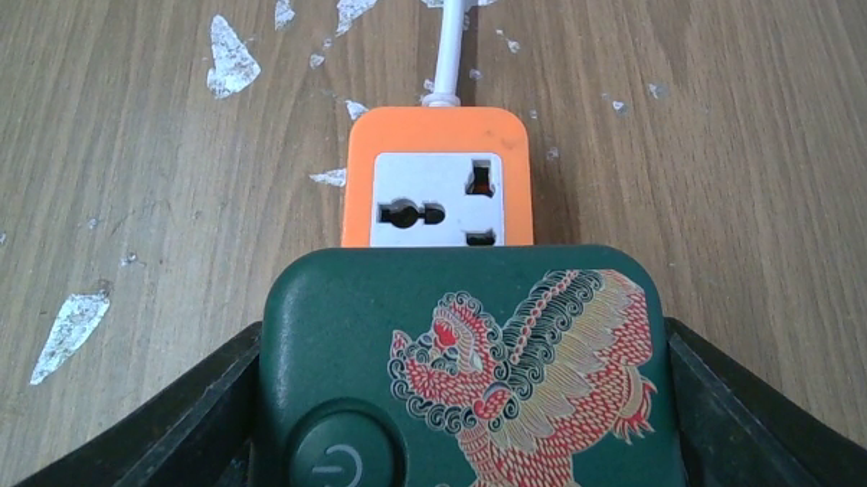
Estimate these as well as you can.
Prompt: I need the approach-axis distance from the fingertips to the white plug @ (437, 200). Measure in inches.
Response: 2.2

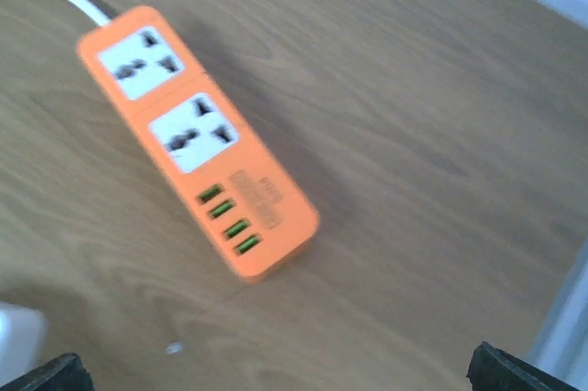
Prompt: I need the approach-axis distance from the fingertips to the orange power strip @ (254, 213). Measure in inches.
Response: 4.4

